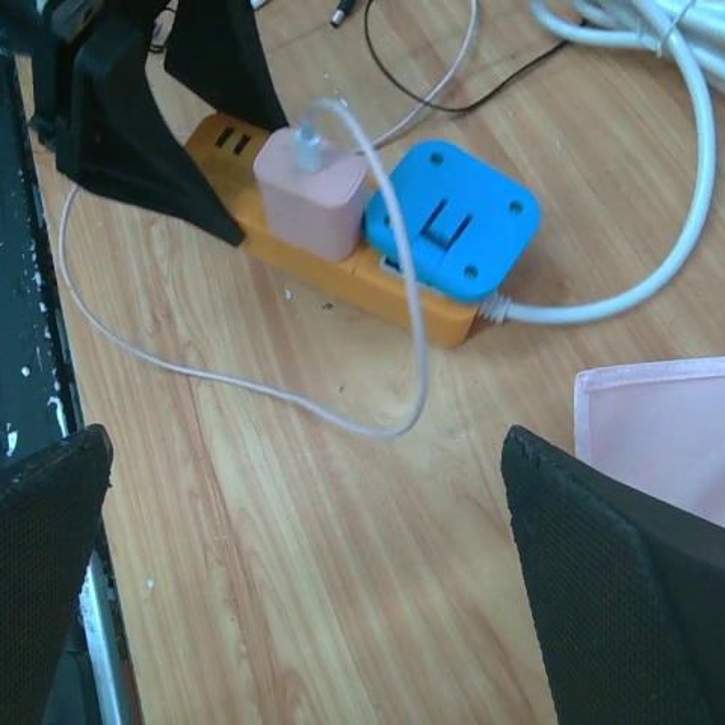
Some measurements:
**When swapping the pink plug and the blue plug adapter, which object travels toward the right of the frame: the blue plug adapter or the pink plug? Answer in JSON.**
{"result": "the pink plug"}

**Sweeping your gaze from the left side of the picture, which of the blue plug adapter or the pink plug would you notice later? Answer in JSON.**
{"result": "the blue plug adapter"}

